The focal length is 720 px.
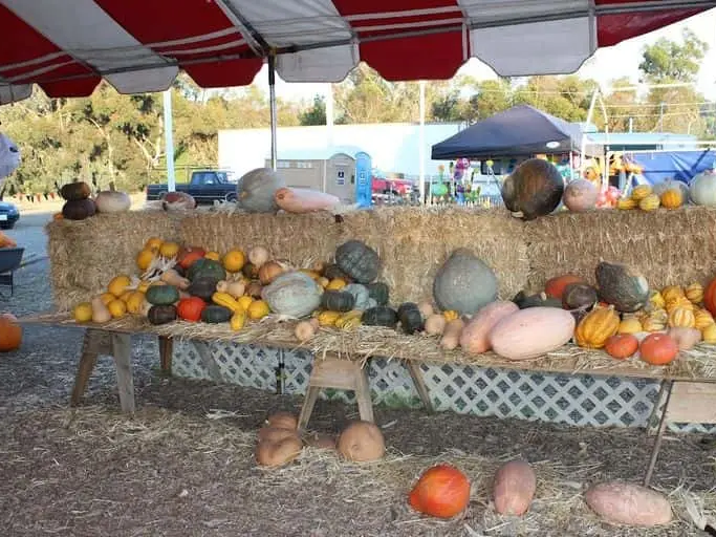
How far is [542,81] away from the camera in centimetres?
4667

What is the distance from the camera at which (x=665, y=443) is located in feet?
15.2

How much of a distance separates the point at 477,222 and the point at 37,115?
1577 inches

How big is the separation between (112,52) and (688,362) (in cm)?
573

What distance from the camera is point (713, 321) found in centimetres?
406

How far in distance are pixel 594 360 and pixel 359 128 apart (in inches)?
1215

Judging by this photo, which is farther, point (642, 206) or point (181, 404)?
point (181, 404)

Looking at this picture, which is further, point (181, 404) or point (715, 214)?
point (181, 404)

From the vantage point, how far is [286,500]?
388cm

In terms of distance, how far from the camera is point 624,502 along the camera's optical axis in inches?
136

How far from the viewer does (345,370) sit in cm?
450

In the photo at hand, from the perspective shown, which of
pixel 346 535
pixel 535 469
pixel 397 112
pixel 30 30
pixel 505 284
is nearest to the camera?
pixel 346 535

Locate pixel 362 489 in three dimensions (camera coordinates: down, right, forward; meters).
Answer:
(1.21, 0.02, 3.97)

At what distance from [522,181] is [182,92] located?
5058cm

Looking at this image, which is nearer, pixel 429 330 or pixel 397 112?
pixel 429 330

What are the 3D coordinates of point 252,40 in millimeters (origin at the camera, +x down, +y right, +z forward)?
(-1955, -905, 6234)

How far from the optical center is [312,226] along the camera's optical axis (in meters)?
5.45

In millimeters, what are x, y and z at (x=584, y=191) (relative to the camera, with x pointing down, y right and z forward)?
(-517, 1518, 4777)

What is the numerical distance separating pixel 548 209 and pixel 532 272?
0.48 meters

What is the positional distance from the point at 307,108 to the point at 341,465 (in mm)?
56586

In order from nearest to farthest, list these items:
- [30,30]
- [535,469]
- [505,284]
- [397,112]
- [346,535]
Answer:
[346,535]
[535,469]
[505,284]
[30,30]
[397,112]

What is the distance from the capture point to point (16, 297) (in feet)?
37.1

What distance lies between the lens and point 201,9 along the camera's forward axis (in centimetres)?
572
